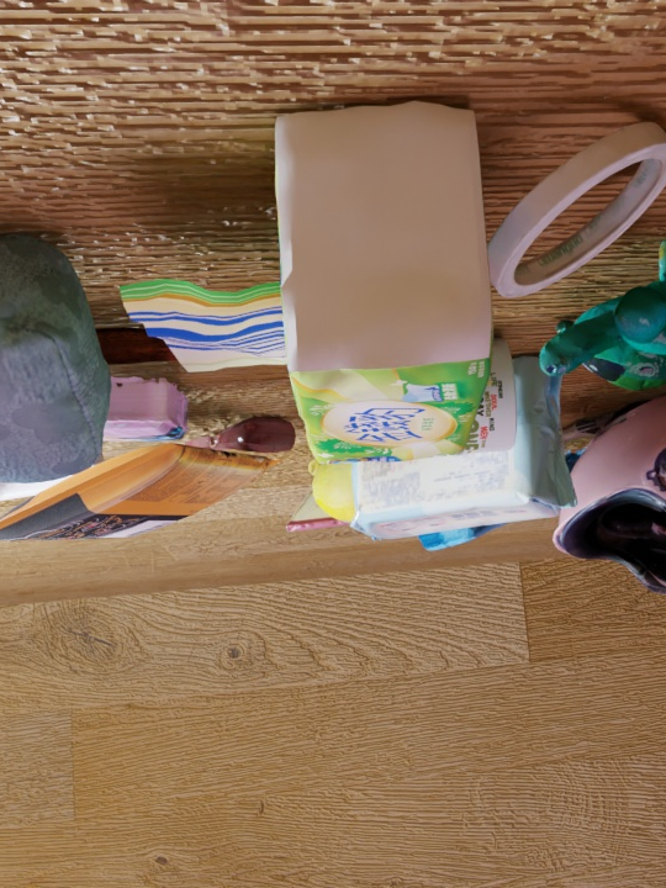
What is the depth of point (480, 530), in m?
1.133
